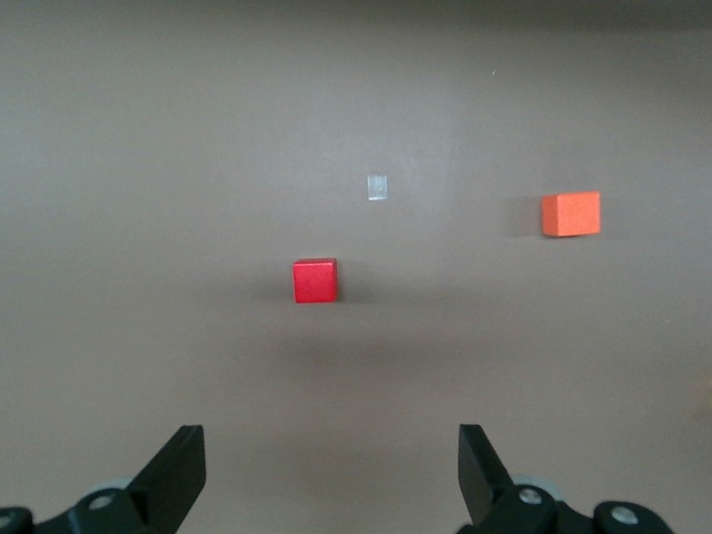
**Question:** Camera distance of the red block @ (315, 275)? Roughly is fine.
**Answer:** 52cm.

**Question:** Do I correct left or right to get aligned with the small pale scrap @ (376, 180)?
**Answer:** Right.

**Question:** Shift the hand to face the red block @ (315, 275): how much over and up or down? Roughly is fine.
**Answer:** 4cm to the left; 3cm up.

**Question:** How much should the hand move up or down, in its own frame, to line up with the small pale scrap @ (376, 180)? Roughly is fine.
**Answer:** 14cm up.

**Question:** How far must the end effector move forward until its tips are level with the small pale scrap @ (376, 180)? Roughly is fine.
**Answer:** 40cm.

